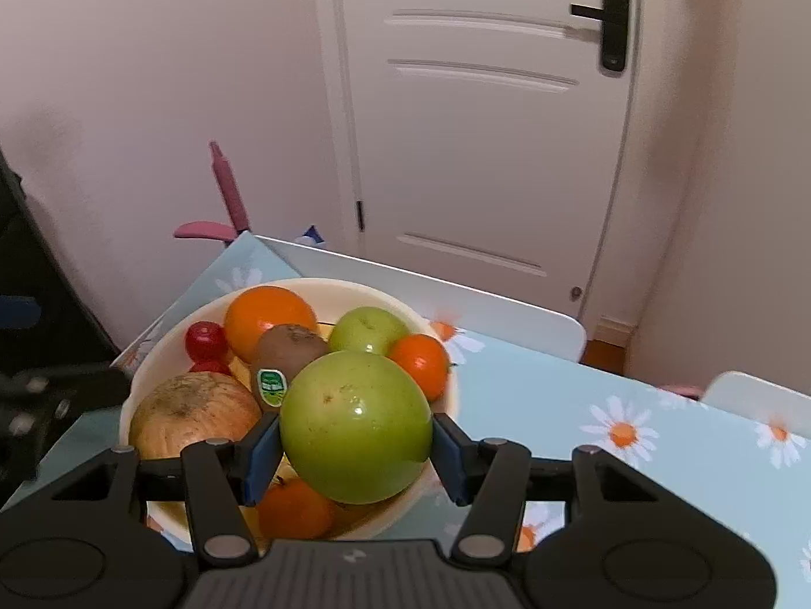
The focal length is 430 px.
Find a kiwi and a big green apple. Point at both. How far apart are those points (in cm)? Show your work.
Kiwi: at (287, 347), depth ≈ 22.2 cm
Big green apple: at (354, 418), depth ≈ 11.5 cm
Difference across the image ≈ 3.7 cm
Depth difference = 22.2 - 11.5 = 10.7 cm
Straight-line distance = √(difference across the image² + depth difference²) = √(3.7² + 10.7²) = 11.3 cm
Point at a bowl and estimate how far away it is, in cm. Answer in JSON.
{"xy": [332, 298], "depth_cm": 30.4}
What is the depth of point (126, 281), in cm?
75.6
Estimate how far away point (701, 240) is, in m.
0.677
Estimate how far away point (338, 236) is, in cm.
145.1
